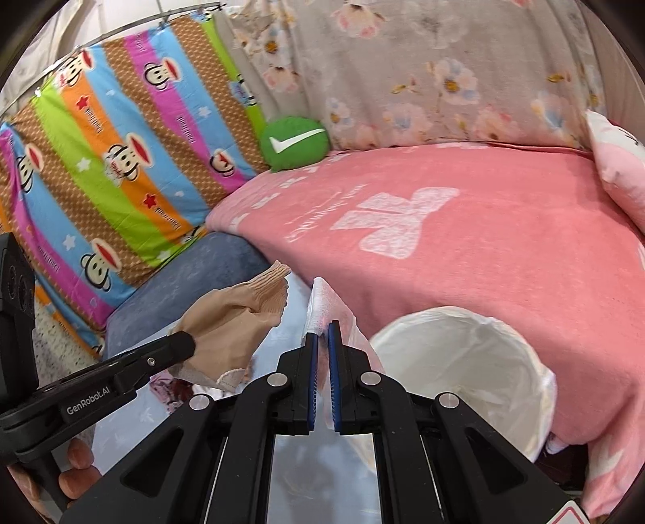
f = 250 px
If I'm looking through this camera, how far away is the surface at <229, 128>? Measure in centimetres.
100.8 centimetres.
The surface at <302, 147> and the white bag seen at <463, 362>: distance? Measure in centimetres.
113.8 centimetres.
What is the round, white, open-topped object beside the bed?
A bin lined with a white bag.
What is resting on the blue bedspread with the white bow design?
The bedspread with the bow is pink, not blue; a green cushion rests by its edge.
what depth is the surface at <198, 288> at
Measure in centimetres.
75.4 centimetres.
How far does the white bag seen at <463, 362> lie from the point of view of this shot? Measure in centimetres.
34.4 centimetres.
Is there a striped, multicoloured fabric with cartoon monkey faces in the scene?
Yes, a striped fabric with cartoon monkey faces hangs at the upper left.
